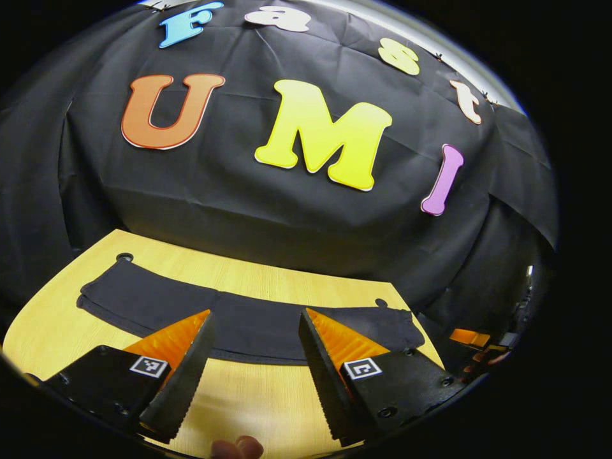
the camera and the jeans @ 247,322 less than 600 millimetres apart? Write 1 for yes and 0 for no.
1

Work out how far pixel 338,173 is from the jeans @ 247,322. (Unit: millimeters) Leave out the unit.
468

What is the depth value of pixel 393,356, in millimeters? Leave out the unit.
73

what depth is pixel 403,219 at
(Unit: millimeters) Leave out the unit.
617

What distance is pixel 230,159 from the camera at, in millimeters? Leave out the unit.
473

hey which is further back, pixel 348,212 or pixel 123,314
pixel 348,212

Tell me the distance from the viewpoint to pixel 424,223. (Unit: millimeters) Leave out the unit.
637

